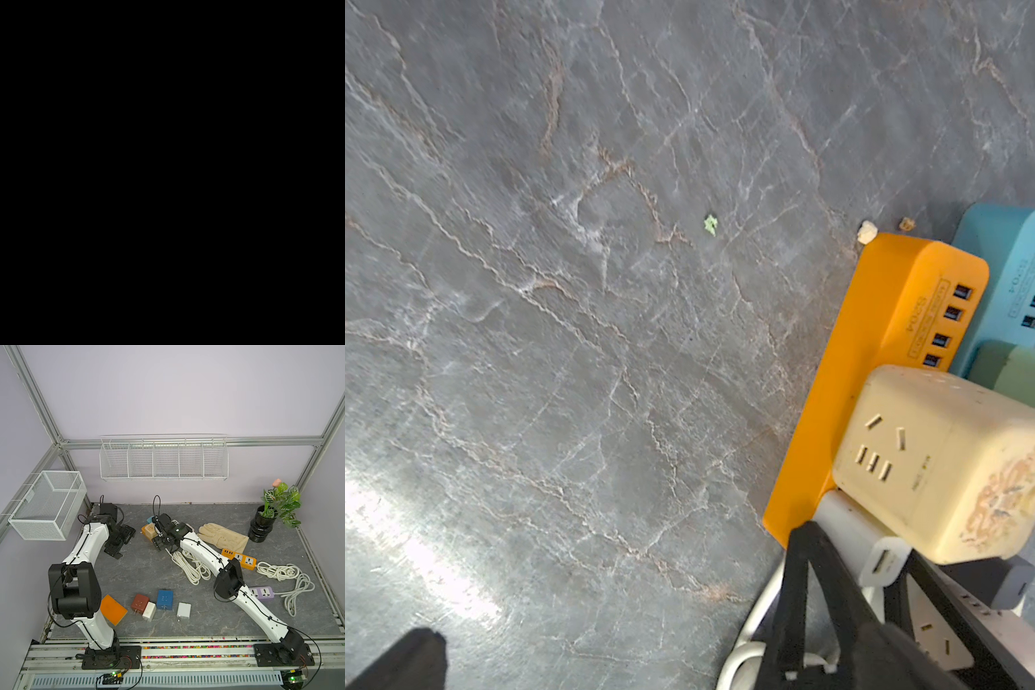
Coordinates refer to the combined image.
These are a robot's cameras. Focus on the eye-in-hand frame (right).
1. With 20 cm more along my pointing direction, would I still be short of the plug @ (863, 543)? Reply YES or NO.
NO.
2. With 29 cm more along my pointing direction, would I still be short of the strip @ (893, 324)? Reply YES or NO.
NO.
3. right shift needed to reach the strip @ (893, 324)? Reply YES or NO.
YES.
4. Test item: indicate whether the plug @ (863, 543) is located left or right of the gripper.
right
